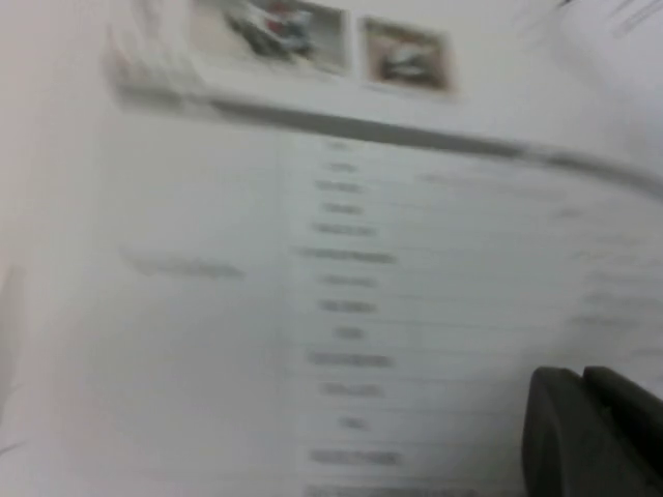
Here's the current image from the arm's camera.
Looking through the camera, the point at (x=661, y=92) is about 26.8cm away.
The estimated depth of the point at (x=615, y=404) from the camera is 9.6cm.
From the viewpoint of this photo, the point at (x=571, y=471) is 7.9cm away.
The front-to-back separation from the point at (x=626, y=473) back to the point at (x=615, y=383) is 2.6cm.
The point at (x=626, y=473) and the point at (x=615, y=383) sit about 2.9cm from each other.
